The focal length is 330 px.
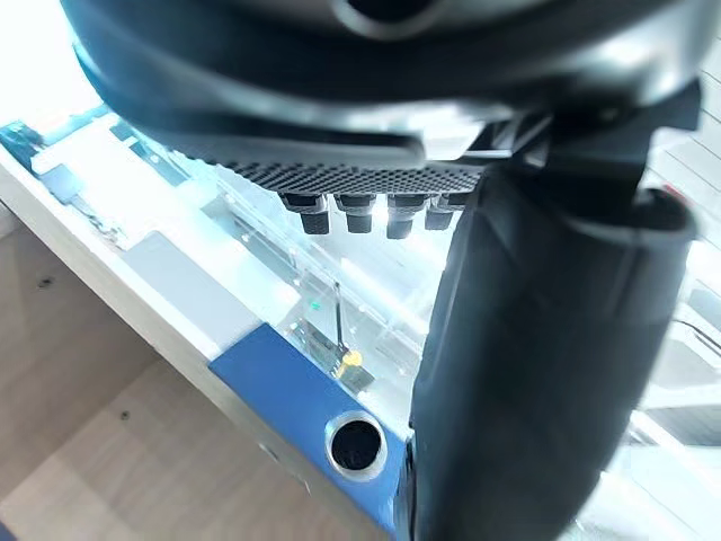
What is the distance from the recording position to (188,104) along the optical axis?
1.79 inches

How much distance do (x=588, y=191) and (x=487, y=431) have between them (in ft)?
0.128

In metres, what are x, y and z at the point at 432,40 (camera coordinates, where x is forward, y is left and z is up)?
(0.038, -0.006, 0.028)

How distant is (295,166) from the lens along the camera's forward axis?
62mm

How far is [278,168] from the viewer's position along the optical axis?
2.52 inches

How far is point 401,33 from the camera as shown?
0.038 meters

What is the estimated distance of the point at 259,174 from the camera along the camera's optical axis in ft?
0.231

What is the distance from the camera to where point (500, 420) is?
0.053m

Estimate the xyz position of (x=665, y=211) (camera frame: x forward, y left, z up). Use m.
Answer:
(0.047, -0.041, 0.011)

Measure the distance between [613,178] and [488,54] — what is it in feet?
0.087

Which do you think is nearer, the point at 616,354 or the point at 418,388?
the point at 616,354

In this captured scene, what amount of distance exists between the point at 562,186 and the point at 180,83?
0.174 ft

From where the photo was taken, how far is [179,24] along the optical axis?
38 mm

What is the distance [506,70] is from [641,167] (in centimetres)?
2.6

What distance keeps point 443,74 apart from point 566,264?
0.094 feet

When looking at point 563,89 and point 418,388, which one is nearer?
point 563,89

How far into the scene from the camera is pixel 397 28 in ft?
0.123

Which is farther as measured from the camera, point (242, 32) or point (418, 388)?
point (418, 388)

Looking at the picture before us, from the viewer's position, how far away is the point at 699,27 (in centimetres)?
4.2

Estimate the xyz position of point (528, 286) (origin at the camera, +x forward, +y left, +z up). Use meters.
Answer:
(0.048, -0.022, 0.000)
